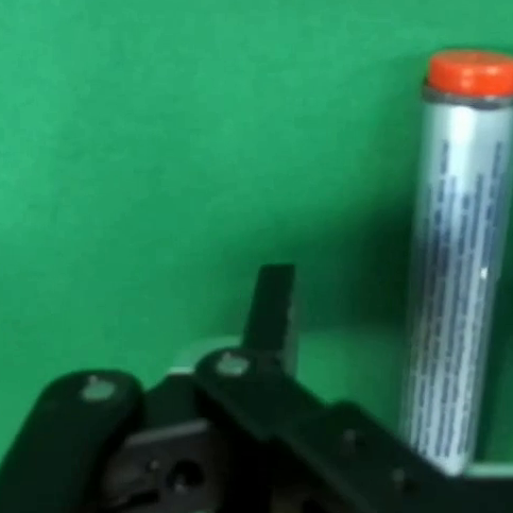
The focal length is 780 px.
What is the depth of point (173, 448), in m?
0.11
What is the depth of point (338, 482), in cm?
8.6
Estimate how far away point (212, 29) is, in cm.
14.9
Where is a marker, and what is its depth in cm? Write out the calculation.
Pixel: (463, 249)
Edge pixels: (411, 257), (501, 265)
Span in the image = sqrt((501 - 411)**2 + (265 - 257)**2) = 90 px
Physical span ~ 1.7 cm
Depth = focal length * physical span / span in the image = 780 * 1.7 / 90 = 14.7 cm
